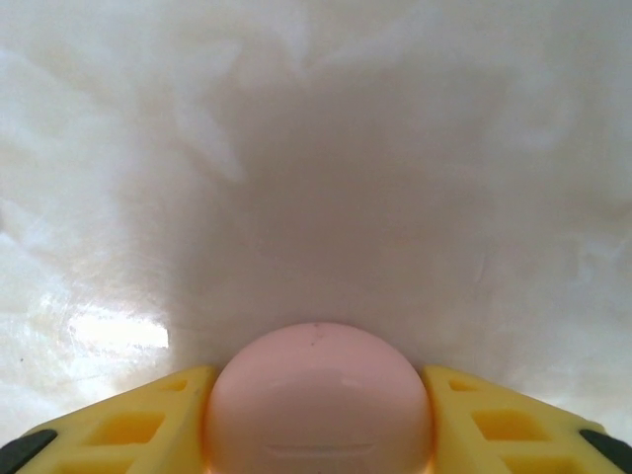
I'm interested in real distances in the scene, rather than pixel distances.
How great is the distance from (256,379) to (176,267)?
30mm

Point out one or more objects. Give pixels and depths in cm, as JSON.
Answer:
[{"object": "pink case", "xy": [316, 379], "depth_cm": 7.2}]

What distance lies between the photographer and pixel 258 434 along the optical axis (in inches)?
2.90

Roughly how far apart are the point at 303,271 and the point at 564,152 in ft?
0.192

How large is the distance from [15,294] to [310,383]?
0.071 m

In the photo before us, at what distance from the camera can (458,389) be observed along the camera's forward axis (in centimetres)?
8.0

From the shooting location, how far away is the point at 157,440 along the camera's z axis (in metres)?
0.062

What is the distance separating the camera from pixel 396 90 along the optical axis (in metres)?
0.074

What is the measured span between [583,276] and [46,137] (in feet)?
0.384

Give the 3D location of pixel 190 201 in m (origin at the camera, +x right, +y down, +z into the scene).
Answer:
(-0.026, -0.008, 0.081)

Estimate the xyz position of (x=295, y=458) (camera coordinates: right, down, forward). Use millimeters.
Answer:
(-4, 42, 74)

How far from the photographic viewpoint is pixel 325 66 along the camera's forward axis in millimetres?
72

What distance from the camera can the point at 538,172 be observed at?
7.8 centimetres

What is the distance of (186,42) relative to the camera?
0.234 feet

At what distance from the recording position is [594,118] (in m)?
0.075
